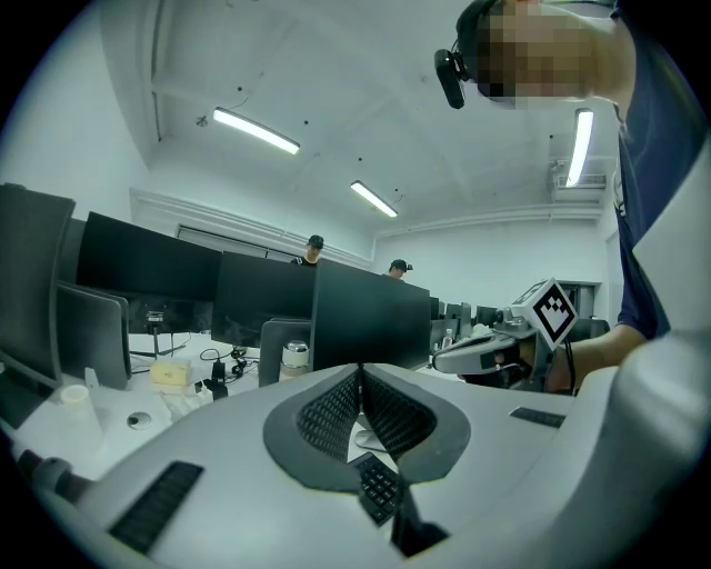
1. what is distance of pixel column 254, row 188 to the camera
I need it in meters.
~2.594 m
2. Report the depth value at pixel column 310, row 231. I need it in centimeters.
~345.8 cm
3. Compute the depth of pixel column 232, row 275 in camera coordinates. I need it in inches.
~22.8 in
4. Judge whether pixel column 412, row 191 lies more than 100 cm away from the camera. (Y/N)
Y
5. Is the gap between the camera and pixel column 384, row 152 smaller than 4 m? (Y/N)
Y
